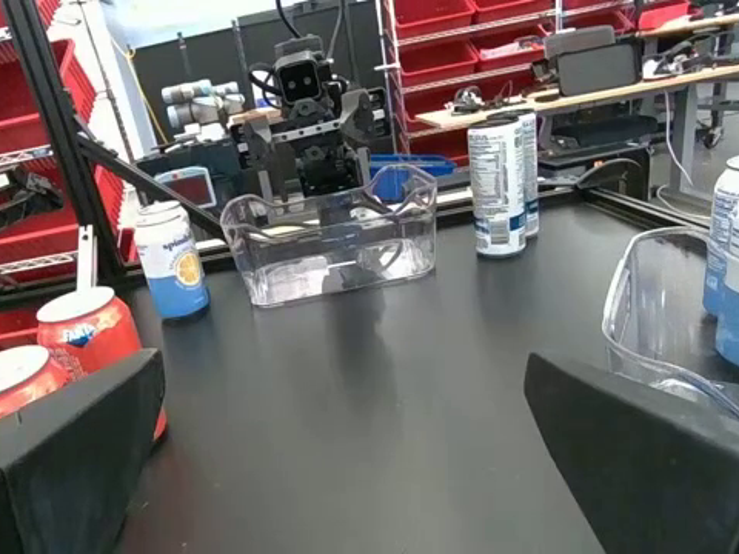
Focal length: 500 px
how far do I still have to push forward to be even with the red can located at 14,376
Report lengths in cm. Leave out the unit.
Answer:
13.4
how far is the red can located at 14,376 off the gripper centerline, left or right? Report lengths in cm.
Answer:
left: 16.3
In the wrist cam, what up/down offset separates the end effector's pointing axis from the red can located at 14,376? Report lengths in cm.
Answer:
down: 8.6
